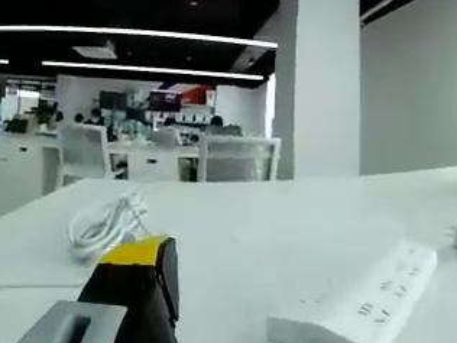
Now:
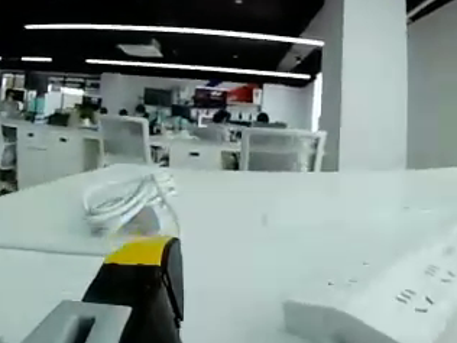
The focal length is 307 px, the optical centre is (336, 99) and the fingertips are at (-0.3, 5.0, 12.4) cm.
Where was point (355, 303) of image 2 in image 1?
[325, 317]
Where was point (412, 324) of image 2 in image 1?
[373, 333]
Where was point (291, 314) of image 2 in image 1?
[273, 329]
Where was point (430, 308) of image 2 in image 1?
[386, 319]
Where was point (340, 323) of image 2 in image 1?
[315, 334]
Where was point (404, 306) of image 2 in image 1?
[365, 317]
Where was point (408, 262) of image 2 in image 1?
[367, 277]
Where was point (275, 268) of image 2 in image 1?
[251, 285]
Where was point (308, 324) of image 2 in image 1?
[288, 336]
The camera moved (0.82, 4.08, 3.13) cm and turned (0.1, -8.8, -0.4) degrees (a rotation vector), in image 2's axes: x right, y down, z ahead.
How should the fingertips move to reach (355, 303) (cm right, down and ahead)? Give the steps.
In image 1: (325, 317)
Lens distortion: too large to triangulate
Depth by eye ≈ 14.8 cm
Right of the camera ≈ 1.1 cm
Down from the camera ≈ 11.7 cm
Offset = (right, down, depth) - fingertips = (1.1, 11.7, 14.8) - (-0.3, 5.0, 12.4) = (1.4, 6.7, 2.4) cm
Would the fingertips close on that exact spot? no
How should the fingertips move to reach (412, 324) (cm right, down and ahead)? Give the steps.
In image 1: (373, 333)
Lens distortion: too large to triangulate
Depth by eye ≈ 13.1 cm
Right of the camera ≈ 4.2 cm
Down from the camera ≈ 12.3 cm
Offset = (right, down, depth) - fingertips = (4.2, 12.3, 13.1) - (-0.3, 5.0, 12.4) = (4.5, 7.3, 0.7) cm
Would the fingertips close on that exact spot? no
